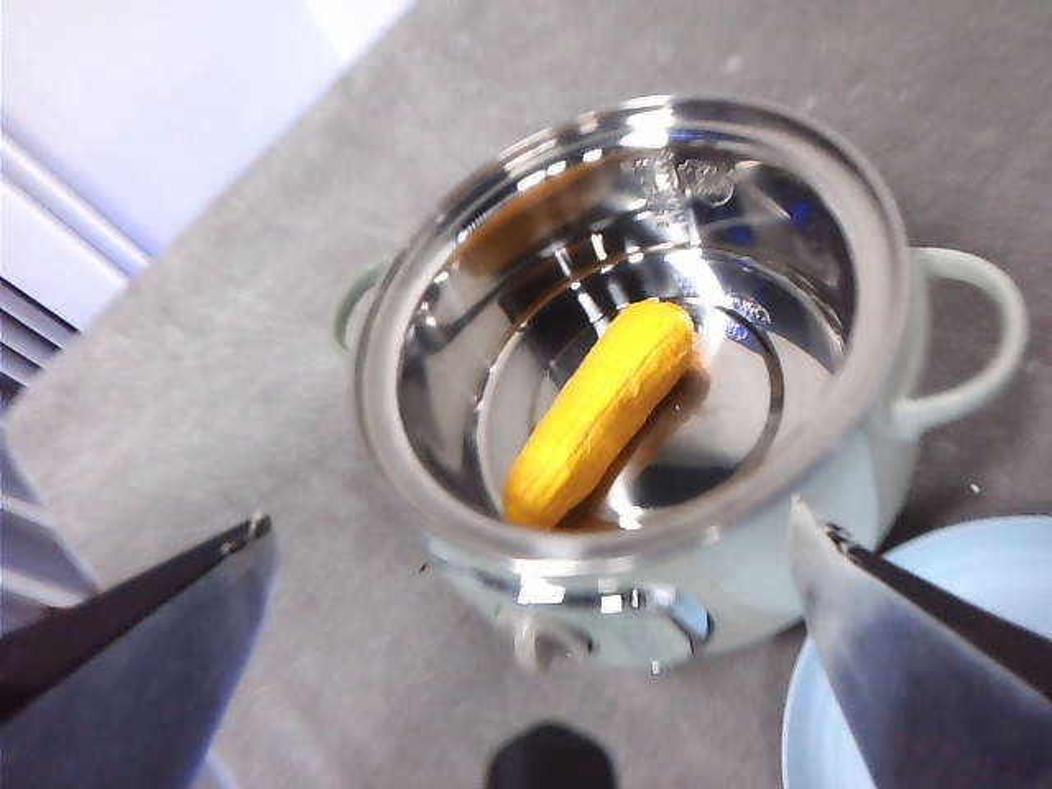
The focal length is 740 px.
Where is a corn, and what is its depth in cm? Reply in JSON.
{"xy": [599, 410], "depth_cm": 34.0}
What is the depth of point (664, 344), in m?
0.349
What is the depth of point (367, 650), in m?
0.419
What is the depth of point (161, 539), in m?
0.523
